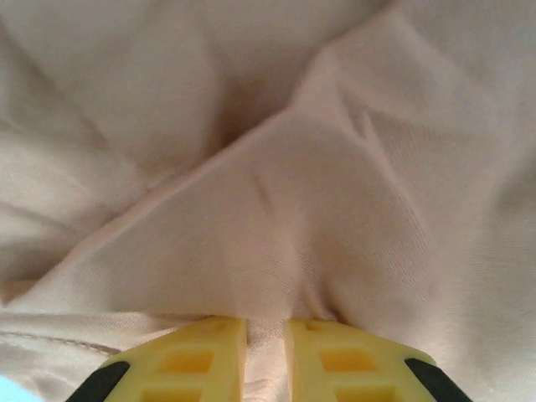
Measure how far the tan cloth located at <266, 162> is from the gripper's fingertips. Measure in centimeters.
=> It's 5.1 centimeters.
